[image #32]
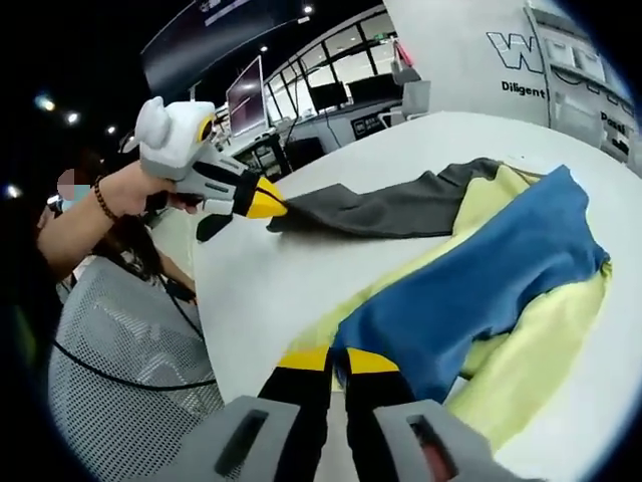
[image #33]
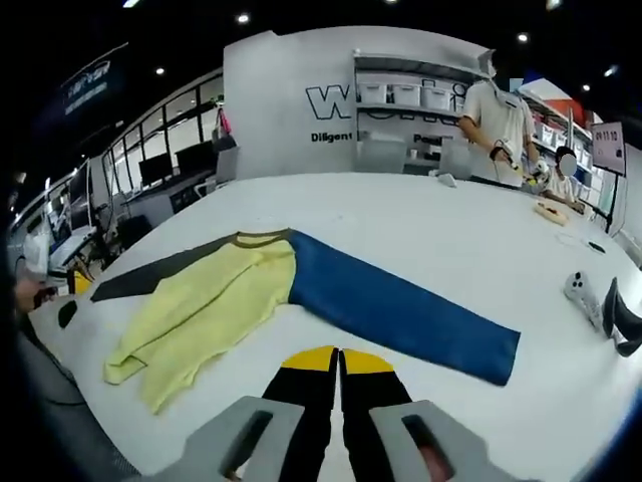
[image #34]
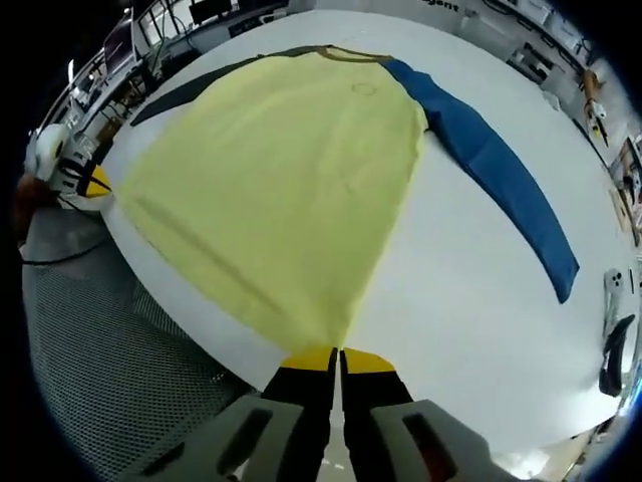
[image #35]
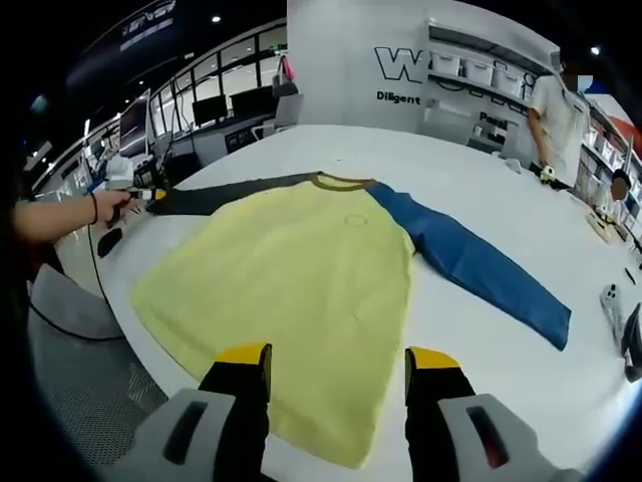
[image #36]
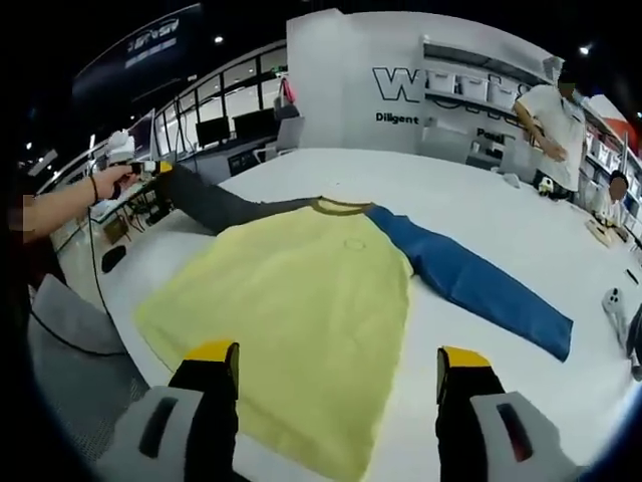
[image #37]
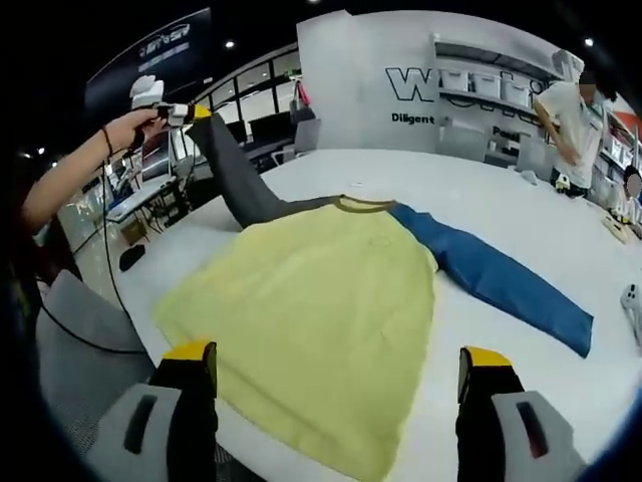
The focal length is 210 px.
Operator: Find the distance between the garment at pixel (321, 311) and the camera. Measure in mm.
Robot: 226
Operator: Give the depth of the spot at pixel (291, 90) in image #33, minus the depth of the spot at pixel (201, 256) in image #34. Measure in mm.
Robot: 1898
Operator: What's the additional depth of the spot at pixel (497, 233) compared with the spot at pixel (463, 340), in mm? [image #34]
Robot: 25
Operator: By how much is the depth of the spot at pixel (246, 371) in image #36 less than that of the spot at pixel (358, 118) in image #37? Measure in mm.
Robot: 2154
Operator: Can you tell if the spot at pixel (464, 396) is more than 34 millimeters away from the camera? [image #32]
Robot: yep
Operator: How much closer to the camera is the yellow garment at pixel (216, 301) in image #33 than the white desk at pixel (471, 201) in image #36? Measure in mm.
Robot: 197
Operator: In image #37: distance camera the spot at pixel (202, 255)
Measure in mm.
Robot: 351
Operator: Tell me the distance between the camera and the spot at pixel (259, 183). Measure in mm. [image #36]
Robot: 635
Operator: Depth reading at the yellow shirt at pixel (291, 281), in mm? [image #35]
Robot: 235
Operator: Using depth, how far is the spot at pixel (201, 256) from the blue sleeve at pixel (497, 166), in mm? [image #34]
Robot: 319
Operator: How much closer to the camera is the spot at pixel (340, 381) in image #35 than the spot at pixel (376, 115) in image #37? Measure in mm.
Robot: 2076
